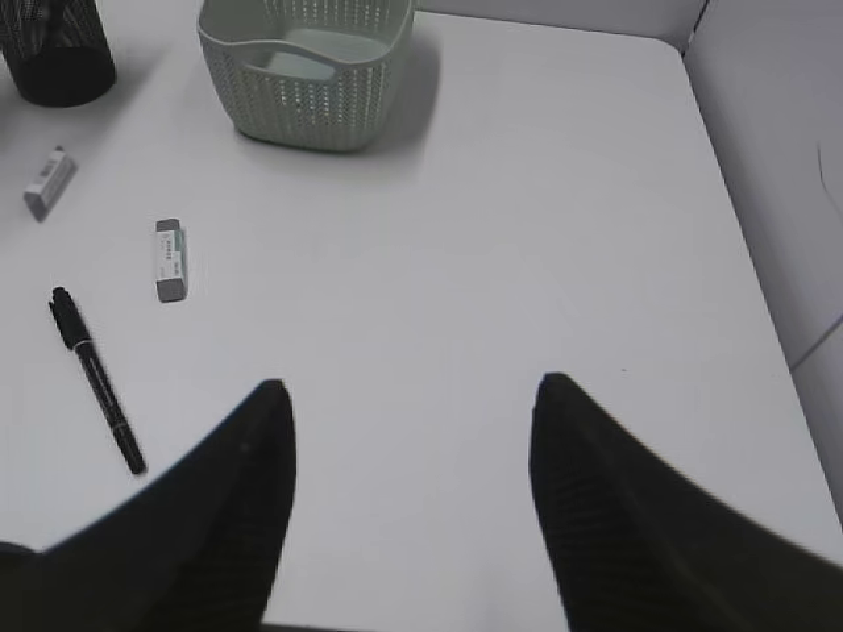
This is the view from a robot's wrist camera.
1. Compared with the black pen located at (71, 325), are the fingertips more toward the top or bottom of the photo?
Bottom
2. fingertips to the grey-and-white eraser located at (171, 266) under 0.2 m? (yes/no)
No
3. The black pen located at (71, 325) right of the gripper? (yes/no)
No
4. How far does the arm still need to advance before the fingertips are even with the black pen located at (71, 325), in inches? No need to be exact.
10
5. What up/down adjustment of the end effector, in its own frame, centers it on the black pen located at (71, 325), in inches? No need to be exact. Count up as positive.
-4
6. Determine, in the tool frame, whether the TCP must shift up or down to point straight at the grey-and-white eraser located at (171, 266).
down
